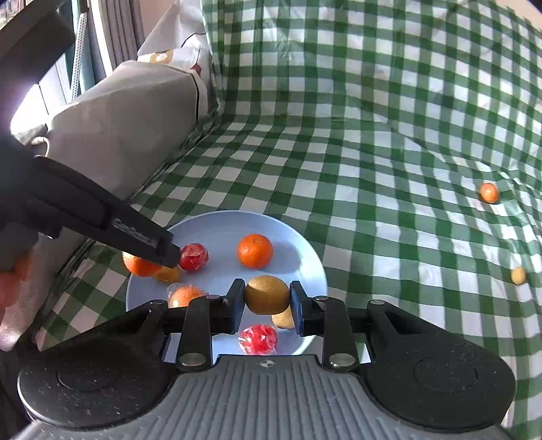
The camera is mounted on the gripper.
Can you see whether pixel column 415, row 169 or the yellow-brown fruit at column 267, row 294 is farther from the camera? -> That would be pixel column 415, row 169.
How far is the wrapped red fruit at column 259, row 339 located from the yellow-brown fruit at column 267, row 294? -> They're about 3.4 inches apart.
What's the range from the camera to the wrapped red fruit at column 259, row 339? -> It's roughly 7.6 inches from the lens.
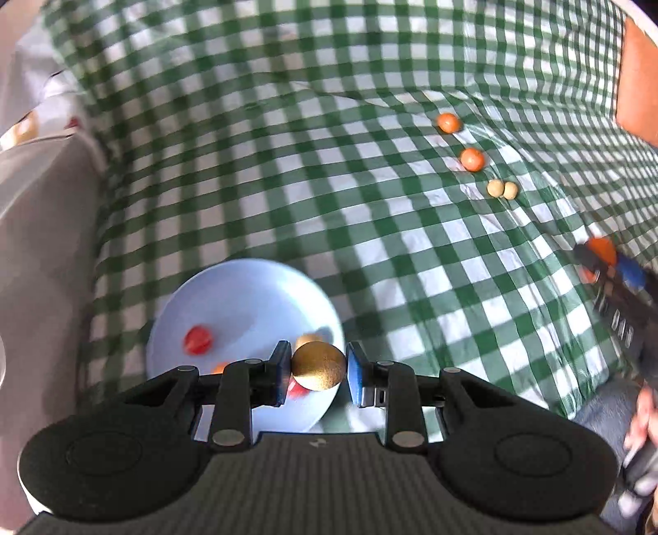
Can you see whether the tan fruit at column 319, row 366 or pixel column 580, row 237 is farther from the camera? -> That would be pixel column 580, row 237.
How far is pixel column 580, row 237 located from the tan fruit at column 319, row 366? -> They're about 18.6 inches apart.
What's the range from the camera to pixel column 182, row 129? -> It's roughly 17.9 inches from the lens.
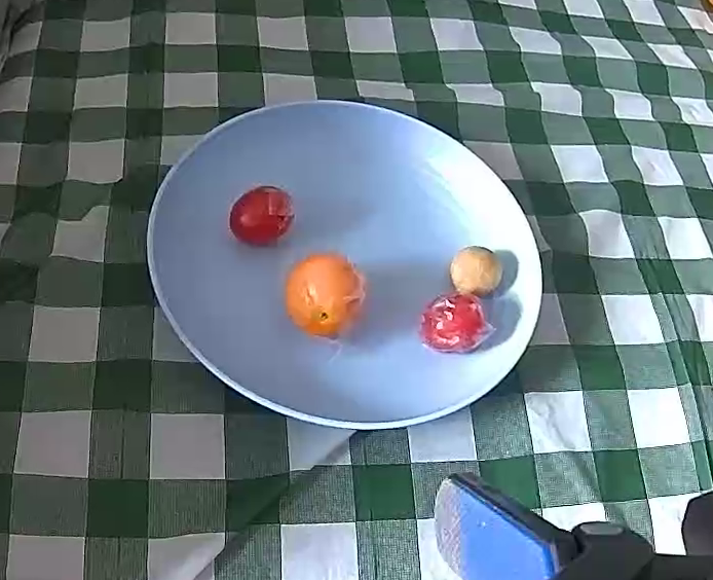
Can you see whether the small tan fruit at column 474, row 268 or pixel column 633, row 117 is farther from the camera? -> That would be pixel column 633, row 117.
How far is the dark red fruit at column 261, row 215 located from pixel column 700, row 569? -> They're about 12.0 inches apart.
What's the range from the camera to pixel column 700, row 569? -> It's roughly 3.7 inches from the lens.
